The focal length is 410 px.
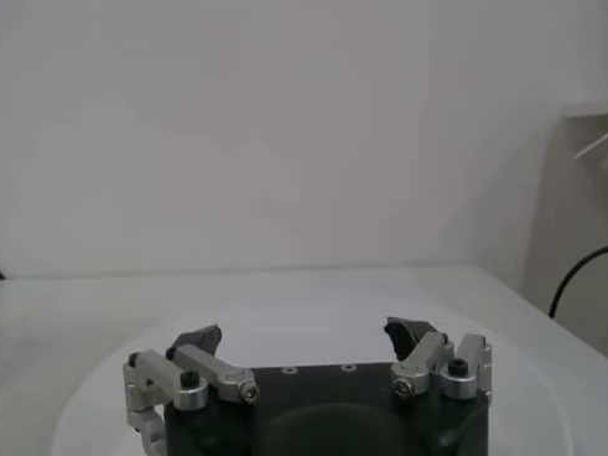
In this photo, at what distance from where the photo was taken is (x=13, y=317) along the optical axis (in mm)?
467

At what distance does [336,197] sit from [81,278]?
1.347 ft

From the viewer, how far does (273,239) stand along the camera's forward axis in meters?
0.605

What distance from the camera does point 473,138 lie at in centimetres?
57.2

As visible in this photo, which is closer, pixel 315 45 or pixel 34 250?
pixel 315 45

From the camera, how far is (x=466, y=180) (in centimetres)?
58.8

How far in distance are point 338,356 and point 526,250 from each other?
1.335 feet

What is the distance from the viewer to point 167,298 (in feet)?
1.696

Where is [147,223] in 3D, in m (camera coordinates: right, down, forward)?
(-0.232, -0.006, 0.594)

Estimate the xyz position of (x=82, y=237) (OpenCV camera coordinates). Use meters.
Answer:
(-0.336, 0.014, 0.598)

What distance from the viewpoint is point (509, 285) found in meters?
0.631

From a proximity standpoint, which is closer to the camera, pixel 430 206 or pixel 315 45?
pixel 315 45

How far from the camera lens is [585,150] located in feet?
1.809

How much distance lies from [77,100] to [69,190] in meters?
0.128

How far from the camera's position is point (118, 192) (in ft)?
1.906

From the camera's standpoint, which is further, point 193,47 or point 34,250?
point 34,250

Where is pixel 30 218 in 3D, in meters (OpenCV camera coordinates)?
(-0.412, -0.014, 0.589)

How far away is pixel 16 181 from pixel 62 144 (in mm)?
95

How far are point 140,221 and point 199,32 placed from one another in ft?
0.898

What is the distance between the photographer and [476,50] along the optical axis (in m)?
0.541

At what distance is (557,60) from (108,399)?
635mm
